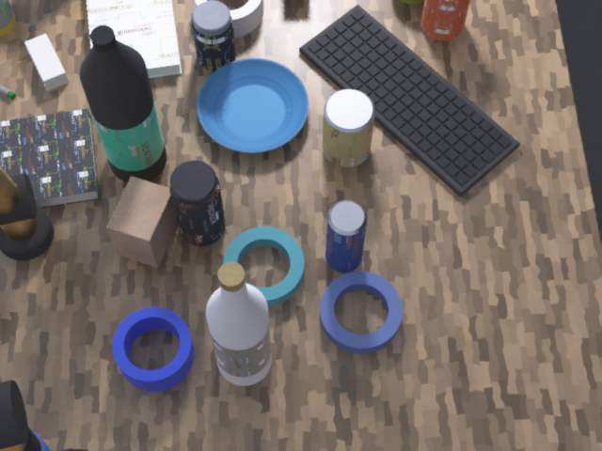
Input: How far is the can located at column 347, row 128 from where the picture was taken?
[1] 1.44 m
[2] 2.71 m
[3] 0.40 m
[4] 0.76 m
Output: 1
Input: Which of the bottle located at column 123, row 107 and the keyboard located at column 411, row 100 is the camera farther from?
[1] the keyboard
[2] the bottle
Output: 1
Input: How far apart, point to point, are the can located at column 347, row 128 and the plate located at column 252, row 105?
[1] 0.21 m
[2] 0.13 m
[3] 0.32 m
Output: 1
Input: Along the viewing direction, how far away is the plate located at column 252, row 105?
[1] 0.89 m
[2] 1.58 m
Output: 2
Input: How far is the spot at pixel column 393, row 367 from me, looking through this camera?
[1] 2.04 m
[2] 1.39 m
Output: 2
